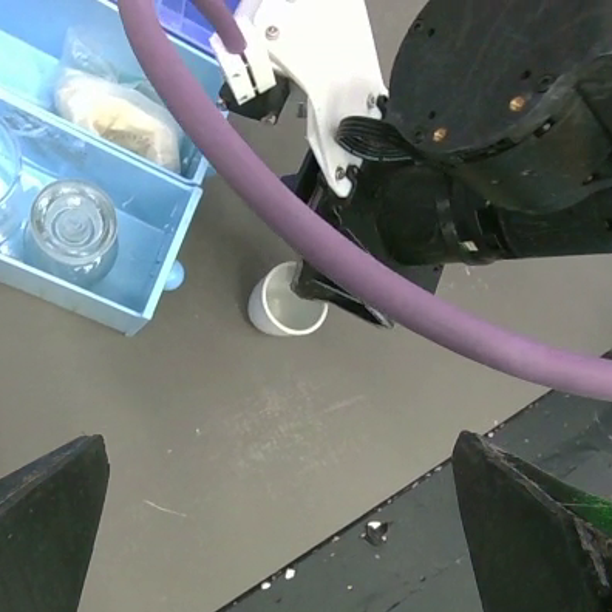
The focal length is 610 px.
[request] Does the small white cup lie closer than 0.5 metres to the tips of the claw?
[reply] Yes
